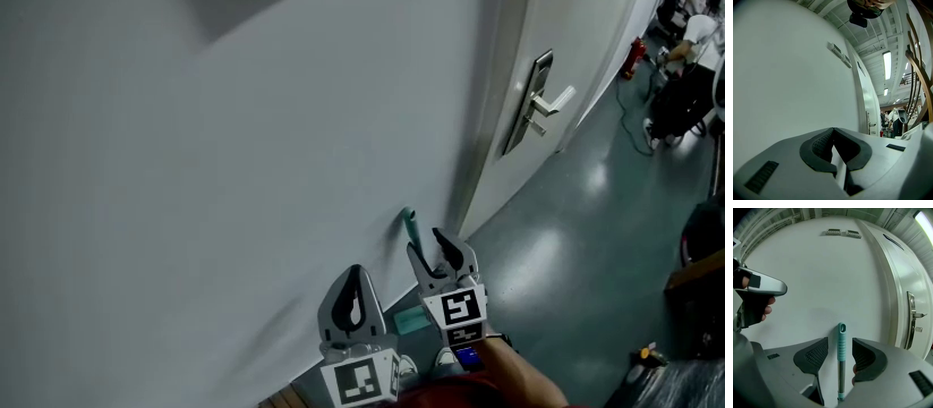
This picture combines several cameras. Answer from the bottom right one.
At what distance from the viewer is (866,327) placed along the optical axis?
6.28 inches

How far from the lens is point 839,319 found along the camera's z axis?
0.531ft

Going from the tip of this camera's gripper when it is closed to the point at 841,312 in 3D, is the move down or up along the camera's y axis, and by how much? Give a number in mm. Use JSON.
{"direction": "up", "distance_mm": 39}

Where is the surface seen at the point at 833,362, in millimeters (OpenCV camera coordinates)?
(-2, 173, 149)

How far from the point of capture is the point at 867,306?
165 millimetres

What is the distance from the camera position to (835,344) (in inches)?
6.11

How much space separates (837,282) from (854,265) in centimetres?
9.9

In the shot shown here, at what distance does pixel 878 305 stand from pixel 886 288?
88 mm

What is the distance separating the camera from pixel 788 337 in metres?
0.158

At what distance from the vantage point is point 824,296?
6.57 inches

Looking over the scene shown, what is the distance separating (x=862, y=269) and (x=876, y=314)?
0.170 meters

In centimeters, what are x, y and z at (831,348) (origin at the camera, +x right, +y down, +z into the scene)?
(-0.6, 11.8, 15.3)

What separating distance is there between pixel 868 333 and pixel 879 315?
0.072 meters

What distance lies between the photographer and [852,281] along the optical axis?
17.1 cm

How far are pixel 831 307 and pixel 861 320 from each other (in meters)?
0.096

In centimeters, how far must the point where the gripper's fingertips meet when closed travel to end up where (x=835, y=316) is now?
6.4

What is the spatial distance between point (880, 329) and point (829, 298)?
200mm

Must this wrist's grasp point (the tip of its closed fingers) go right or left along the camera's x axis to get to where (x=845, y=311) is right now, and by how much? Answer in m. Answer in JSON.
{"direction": "right", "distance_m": 0.033}

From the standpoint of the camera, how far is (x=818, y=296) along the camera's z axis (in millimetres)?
167

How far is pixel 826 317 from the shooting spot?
16.3cm

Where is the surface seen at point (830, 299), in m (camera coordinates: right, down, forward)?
(-0.007, -0.025, 0.166)

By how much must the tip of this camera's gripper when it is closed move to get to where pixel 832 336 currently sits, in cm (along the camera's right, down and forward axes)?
(-0.6, 2.5, 5.1)
